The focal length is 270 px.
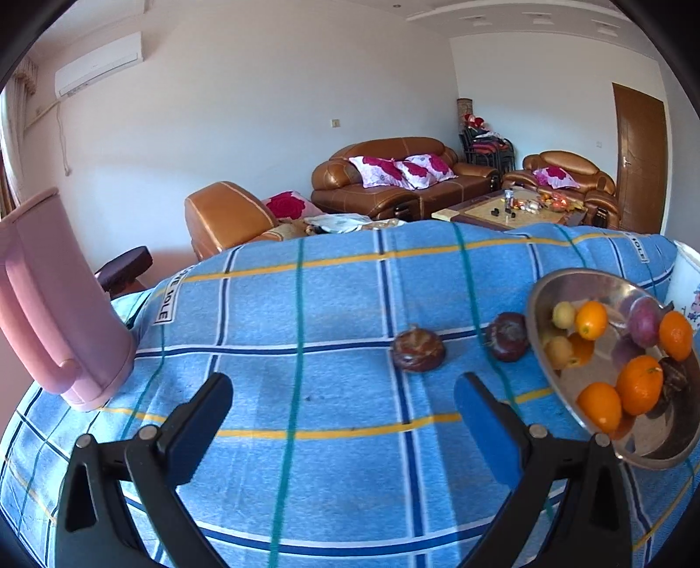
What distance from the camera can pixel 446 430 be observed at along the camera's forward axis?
0.15 m

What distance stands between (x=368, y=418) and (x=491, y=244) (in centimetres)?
19.3

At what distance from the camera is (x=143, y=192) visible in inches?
62.33

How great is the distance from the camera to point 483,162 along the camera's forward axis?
3022 millimetres

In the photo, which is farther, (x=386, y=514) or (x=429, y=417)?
(x=429, y=417)

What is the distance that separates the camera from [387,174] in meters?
2.11

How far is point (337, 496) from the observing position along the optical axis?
125 millimetres

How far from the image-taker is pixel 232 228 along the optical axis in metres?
1.02

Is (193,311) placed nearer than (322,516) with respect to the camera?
No

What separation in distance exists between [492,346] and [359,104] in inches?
120.72

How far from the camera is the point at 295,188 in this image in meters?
2.38

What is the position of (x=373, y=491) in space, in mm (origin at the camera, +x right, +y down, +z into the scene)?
(18, 112, 125)

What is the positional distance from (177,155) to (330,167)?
1.37 metres

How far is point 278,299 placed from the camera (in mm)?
245

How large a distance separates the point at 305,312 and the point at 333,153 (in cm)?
266.3

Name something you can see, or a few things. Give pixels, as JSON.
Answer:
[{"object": "steel bowl", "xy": [586, 289]}, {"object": "pink jug", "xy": [53, 306]}]

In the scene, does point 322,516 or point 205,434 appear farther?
point 322,516

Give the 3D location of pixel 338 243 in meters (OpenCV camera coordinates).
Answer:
(-0.003, -0.055, 0.259)
